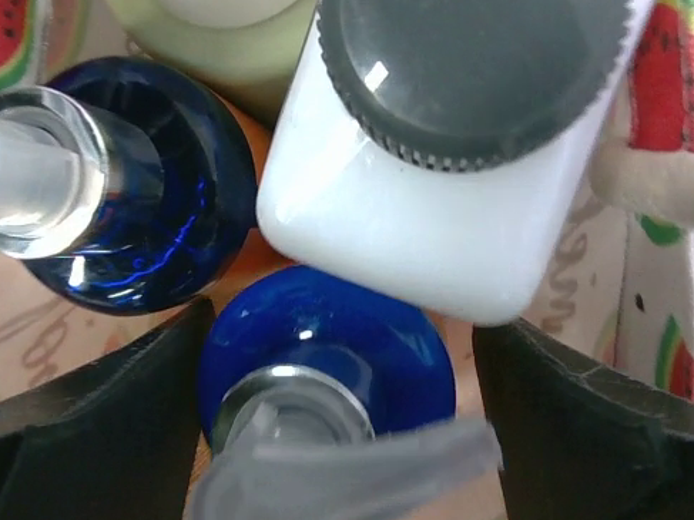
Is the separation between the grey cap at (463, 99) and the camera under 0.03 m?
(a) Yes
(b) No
(b) No
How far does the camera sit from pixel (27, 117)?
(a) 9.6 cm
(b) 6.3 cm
(a) 9.6 cm
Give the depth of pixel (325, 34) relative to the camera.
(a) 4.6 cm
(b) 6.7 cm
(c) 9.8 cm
(b) 6.7 cm
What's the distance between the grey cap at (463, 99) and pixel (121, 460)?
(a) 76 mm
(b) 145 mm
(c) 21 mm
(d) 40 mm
(a) 76 mm
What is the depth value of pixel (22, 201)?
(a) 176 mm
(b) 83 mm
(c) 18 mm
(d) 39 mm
(b) 83 mm
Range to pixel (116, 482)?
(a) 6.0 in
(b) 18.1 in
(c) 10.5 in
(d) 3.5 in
(d) 3.5 in
